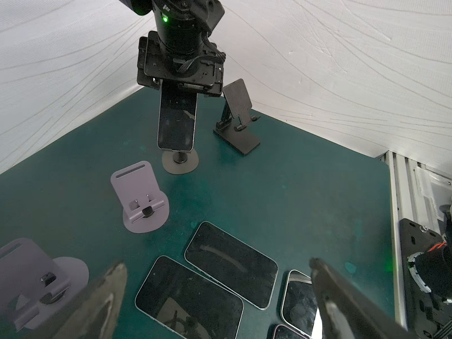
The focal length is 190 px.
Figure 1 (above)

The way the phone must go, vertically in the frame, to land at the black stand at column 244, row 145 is up.
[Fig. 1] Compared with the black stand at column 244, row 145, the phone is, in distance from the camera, closer.
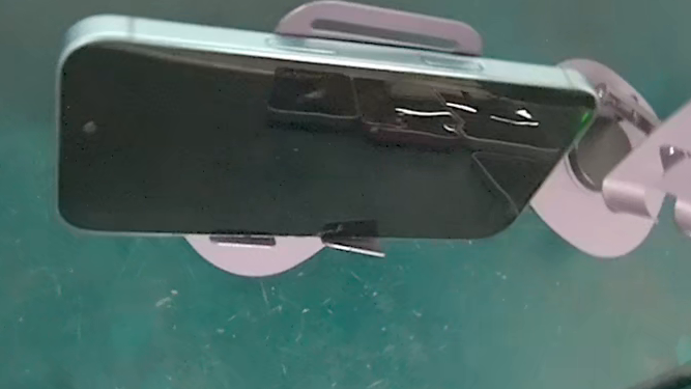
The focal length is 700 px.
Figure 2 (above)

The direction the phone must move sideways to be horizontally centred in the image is right.
